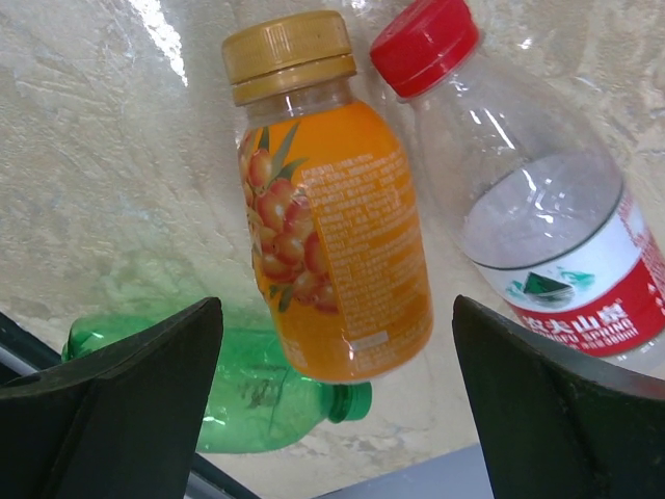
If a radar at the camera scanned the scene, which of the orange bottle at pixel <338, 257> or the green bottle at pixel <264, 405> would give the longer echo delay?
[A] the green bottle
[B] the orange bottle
[A] the green bottle
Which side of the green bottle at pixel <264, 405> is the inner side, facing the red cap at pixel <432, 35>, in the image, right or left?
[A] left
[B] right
[B] right
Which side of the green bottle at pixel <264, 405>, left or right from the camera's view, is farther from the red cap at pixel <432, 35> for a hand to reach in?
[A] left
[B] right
[A] left
